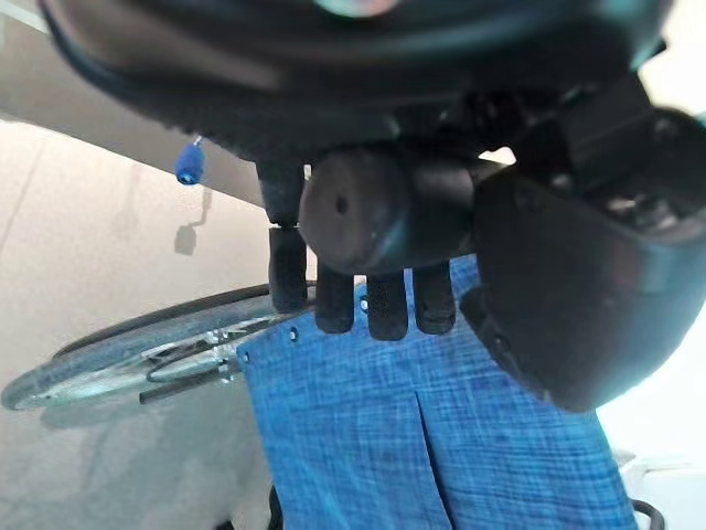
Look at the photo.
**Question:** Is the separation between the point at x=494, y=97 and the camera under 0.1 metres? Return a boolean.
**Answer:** true

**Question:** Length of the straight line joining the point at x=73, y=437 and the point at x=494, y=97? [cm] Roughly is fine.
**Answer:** 69 centimetres

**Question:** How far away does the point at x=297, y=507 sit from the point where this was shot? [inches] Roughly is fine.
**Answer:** 11 inches

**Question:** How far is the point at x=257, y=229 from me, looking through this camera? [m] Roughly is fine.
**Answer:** 0.90 metres

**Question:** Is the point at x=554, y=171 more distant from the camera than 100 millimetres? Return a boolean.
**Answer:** false

